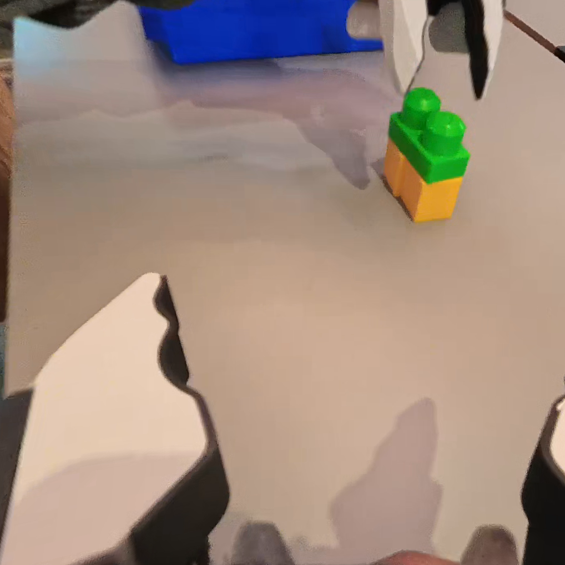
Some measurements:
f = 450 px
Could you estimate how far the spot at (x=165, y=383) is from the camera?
88mm.
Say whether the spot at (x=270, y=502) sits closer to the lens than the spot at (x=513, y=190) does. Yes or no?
Yes.
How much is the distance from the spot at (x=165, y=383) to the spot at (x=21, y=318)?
243mm.
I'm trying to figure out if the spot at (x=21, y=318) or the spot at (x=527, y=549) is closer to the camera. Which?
The spot at (x=527, y=549).
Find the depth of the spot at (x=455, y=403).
237mm.
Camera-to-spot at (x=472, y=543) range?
191mm.
